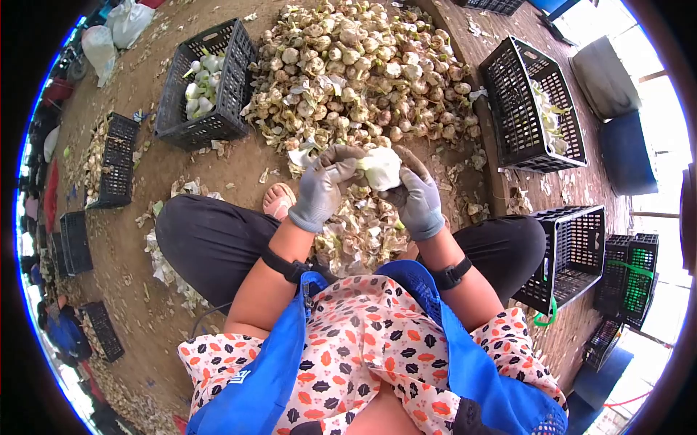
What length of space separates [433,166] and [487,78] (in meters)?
0.445

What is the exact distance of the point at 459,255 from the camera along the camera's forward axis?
0.340 meters

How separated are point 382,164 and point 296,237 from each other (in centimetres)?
16.3

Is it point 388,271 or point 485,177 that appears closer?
point 388,271

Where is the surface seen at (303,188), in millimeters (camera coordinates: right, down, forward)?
(-78, -44, 309)

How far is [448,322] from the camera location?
0.208m

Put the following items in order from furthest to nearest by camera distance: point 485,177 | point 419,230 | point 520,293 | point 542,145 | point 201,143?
point 485,177 > point 201,143 > point 520,293 > point 542,145 > point 419,230

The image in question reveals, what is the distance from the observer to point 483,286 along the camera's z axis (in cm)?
32.1

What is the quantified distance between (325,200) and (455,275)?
232 mm

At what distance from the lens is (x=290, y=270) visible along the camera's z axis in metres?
0.323

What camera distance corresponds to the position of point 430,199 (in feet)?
1.093

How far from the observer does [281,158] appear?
2.314 feet

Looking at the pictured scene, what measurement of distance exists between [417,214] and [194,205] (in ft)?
1.201

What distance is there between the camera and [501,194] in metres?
0.671

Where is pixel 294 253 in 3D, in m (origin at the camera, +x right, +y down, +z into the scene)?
(-0.096, 0.050, 0.320)

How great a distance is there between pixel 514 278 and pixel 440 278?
0.161 meters

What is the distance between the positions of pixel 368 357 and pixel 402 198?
0.265m

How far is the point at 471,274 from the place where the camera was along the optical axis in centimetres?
32.9

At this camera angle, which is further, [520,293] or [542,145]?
[520,293]

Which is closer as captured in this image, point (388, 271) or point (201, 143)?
point (388, 271)

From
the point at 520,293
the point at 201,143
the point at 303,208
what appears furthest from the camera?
the point at 201,143

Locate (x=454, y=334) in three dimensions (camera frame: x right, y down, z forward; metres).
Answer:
(0.107, 0.128, 0.209)

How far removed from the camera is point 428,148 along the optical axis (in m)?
0.741
